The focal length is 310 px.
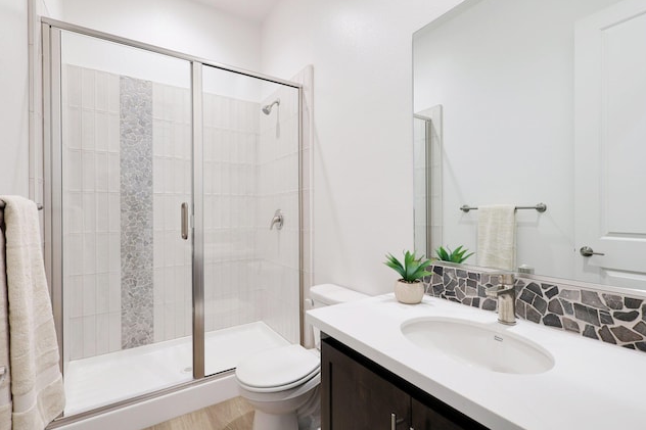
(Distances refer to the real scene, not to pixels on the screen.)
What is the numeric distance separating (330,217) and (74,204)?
1470 mm

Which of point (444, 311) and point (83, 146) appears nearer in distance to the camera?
point (444, 311)

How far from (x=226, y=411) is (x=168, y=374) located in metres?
0.45

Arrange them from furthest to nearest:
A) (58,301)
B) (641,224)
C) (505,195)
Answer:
(58,301) → (505,195) → (641,224)

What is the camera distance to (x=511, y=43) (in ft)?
3.40

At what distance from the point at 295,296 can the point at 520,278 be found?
1555 mm

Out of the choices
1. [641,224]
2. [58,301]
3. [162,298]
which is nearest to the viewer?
[641,224]

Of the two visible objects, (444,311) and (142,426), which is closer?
(444,311)

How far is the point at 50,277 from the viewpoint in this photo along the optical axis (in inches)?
59.3

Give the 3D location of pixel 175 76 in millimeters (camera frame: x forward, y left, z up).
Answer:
(1931, 923, 868)

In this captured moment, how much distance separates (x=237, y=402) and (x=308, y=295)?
0.77 meters

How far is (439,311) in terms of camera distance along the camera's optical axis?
43.4 inches

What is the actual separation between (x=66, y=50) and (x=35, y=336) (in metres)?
1.47

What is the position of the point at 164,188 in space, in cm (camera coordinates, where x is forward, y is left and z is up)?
(213, 110, 18)

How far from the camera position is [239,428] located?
163 cm

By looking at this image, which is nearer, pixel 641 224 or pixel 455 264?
pixel 641 224

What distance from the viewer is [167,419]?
67.0 inches

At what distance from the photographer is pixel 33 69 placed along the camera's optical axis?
1410mm

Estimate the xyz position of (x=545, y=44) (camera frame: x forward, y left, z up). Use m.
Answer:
(0.94, -0.68, 0.52)

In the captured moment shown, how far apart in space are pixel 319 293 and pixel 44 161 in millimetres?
1496

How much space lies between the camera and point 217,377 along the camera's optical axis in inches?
74.2

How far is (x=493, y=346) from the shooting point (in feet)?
3.08

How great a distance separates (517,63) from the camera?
1.01 m
